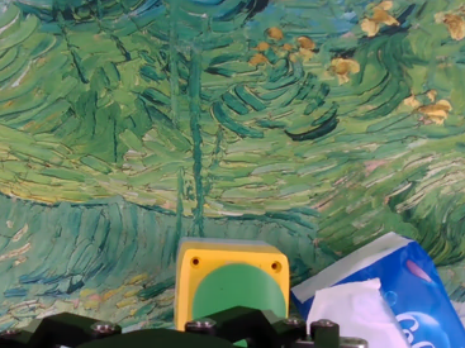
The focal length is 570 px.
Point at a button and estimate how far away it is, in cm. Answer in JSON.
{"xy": [232, 284], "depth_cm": 36.1}
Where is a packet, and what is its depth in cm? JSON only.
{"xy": [387, 314], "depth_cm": 39.0}
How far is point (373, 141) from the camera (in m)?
0.440
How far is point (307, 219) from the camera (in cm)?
44.2
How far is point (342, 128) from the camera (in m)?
0.440
